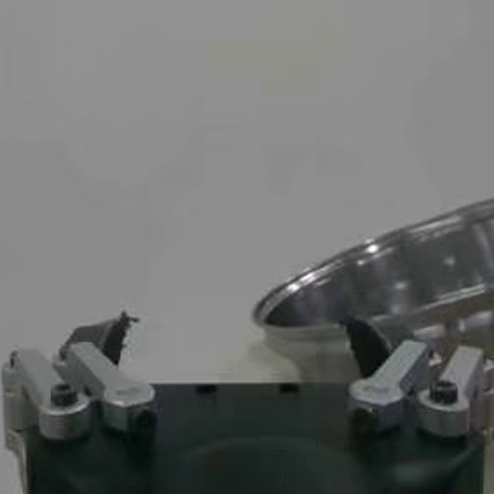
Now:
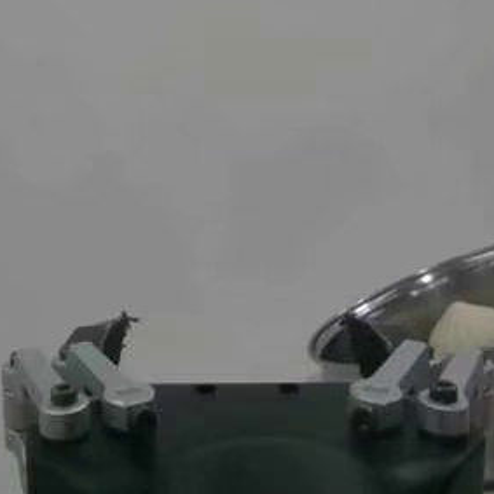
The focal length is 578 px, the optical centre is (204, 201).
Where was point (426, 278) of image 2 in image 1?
[372, 248]
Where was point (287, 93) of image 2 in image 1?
[239, 60]
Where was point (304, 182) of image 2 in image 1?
[255, 151]
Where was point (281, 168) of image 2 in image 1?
[232, 136]
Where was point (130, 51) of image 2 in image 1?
[78, 10]
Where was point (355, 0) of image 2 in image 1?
out of view
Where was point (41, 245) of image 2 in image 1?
out of view
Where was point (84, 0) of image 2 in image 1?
out of view
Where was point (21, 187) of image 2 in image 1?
out of view
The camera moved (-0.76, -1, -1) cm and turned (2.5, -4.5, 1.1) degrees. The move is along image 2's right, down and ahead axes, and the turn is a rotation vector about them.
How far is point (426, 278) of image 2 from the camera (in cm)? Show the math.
Same point in image 1: (372, 248)
Lens distortion: small
Without the rotation = (372, 248) rotated by (-2.5, 4.5, -1.1) degrees = (425, 271)
Shift in y = 271 − 278 = -7 px, too small to triangulate
Estimated depth ≈ 53.0 cm
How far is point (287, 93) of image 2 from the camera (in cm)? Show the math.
Same point in image 1: (239, 60)
Lens distortion: small
Without the rotation = (239, 60) rotated by (-2.5, 4.5, -1.1) degrees = (282, 84)
Shift in y = 84 − 93 = -9 px, too small to triangulate
Estimated depth ≈ 77.2 cm
